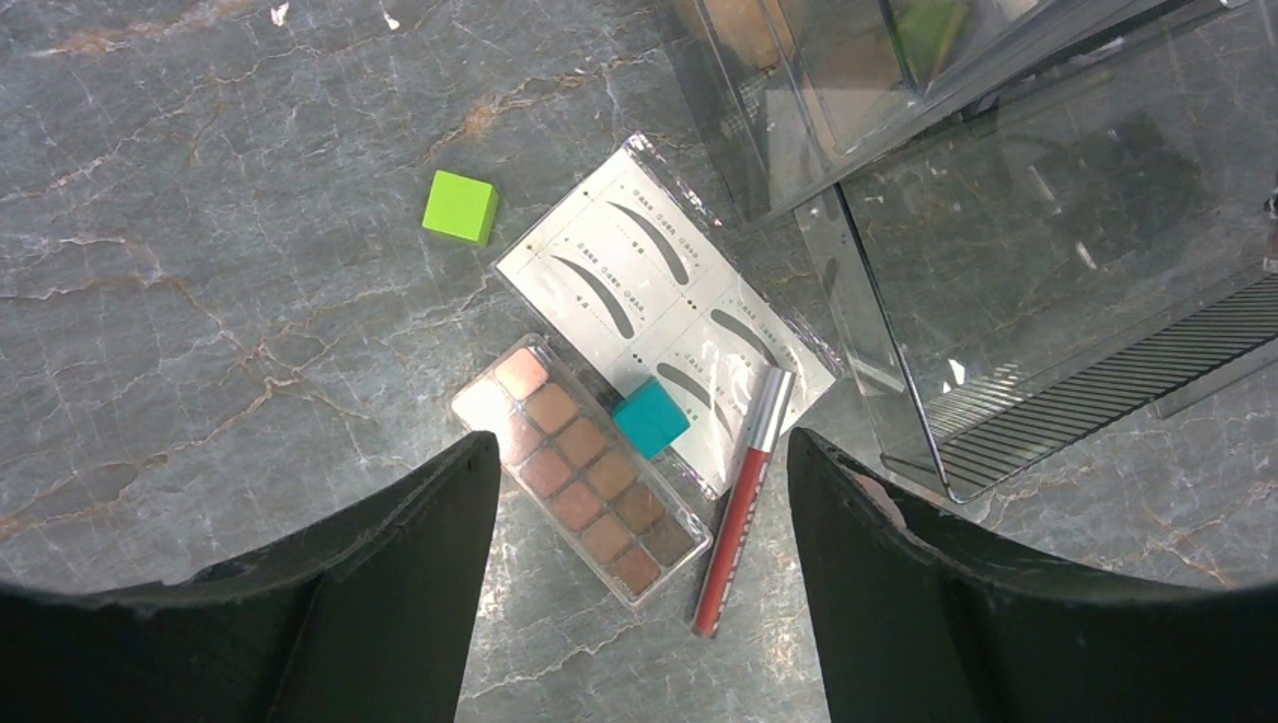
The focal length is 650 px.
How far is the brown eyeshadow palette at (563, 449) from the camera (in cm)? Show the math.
Actual size ≈ 13.0 cm
Edges: (491, 366), (672, 576)
Apparent size = sqrt((672 - 491)^2 + (576 - 366)^2) = 277 px
Distance from the camera = focal length * actual size / apparent size = 650 * 13.0 / 277 = 30.5 cm
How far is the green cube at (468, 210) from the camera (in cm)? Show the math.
Actual size ≈ 2.7 cm
Edges: (429, 199), (492, 217)
Apparent size = sqrt((492 - 429)^2 + (217 - 199)^2) = 66 px
Distance from the camera = focal length * actual size / apparent size = 650 * 2.7 / 66 = 26.6 cm
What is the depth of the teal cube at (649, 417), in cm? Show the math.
Actual size ≈ 2.7 cm
Edges: (630, 395), (670, 442)
Apparent size = sqrt((670 - 630)^2 + (442 - 395)^2) = 62 px
Distance from the camera = focal length * actual size / apparent size = 650 * 2.7 / 62 = 28.3 cm
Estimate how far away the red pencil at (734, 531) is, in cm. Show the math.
Actual size ≈ 13.0 cm
Edges: (706, 636), (778, 370)
Apparent size = sqrt((778 - 706)^2 + (636 - 370)^2) = 276 px
Distance from the camera = focal length * actual size / apparent size = 650 * 13.0 / 276 = 30.6 cm
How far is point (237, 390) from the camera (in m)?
0.287
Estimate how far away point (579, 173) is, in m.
0.301
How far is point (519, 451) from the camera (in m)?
0.299
